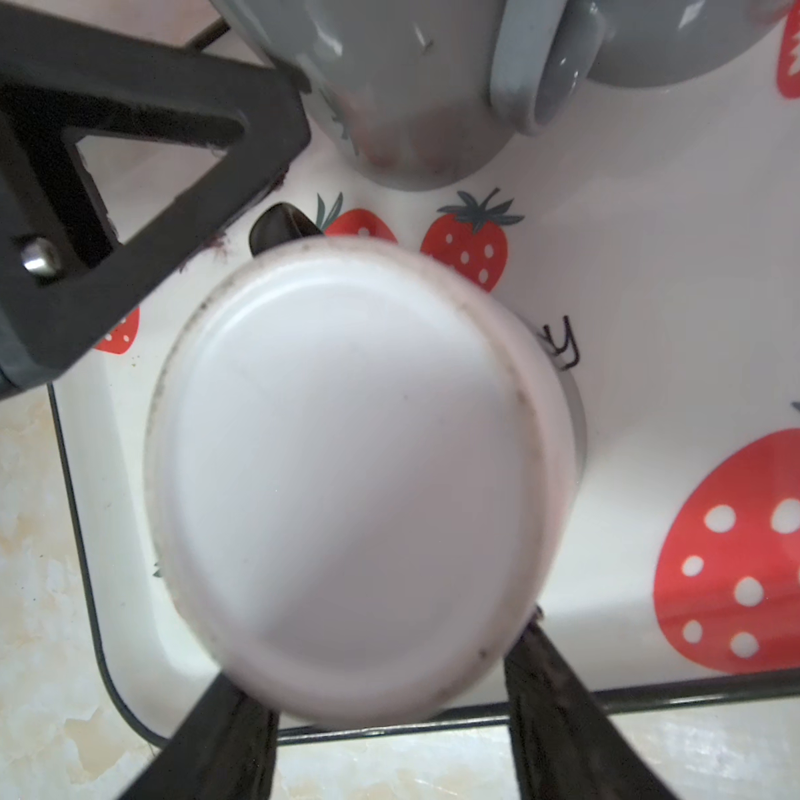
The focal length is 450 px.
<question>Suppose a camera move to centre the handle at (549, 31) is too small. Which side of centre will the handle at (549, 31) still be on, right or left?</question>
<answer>Right</answer>
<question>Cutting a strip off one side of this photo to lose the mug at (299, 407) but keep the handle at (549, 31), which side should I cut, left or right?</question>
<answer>Left</answer>
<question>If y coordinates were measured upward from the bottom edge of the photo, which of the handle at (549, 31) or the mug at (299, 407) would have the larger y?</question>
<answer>The handle</answer>
